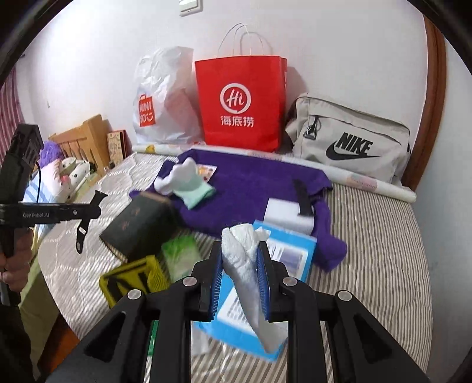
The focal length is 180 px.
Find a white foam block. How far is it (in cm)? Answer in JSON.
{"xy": [280, 213], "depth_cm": 28.1}
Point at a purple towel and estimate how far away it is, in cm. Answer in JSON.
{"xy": [244, 182], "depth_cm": 39.5}
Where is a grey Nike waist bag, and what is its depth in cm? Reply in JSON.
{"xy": [328, 133], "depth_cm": 37.2}
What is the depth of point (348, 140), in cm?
35.4
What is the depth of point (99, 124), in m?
0.71
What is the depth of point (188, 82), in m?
0.44
